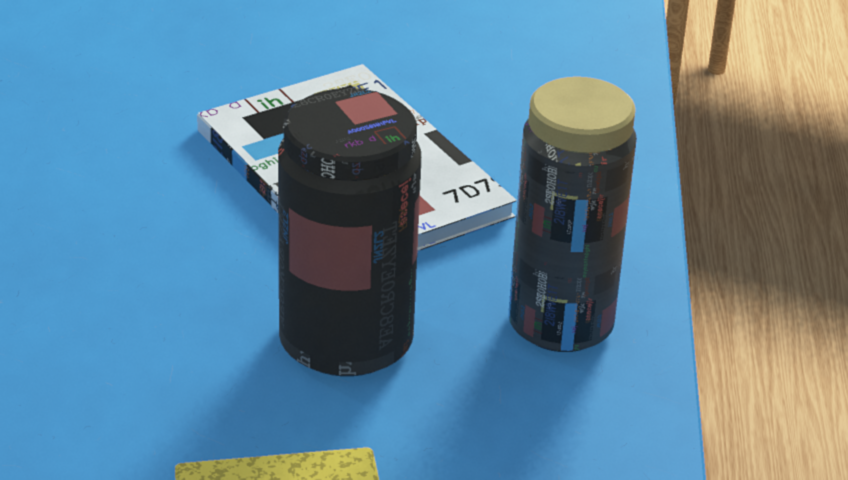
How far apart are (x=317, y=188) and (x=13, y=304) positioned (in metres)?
0.226

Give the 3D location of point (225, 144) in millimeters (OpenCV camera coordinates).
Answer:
(-126, -61, 1283)

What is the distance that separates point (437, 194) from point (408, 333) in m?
0.145

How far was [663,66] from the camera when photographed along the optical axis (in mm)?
1403

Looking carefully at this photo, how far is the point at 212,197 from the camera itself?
1.255 m

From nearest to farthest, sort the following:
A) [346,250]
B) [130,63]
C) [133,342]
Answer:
[346,250], [133,342], [130,63]

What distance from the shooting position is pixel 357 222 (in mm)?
1052

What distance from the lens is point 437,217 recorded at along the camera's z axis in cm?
122.5

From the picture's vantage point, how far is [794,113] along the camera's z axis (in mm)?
3086

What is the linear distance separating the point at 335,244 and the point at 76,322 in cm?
18.2

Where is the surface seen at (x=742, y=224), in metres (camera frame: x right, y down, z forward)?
(0.449, -0.022, 2.845)

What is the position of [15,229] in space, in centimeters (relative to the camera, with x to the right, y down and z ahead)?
(-24.7, -0.6, 122.0)

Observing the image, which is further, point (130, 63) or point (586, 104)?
point (130, 63)

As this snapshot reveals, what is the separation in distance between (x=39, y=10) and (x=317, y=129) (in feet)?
1.475

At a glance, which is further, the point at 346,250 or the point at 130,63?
the point at 130,63

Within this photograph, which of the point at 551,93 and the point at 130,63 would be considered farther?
the point at 130,63

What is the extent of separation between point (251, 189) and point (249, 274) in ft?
0.288

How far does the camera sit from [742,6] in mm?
3348

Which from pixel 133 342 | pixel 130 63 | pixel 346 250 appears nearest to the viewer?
pixel 346 250

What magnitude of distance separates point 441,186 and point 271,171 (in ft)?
0.349

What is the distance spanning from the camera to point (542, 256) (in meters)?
1.105

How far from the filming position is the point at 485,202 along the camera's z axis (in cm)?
123.9

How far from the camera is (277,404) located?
3.610ft
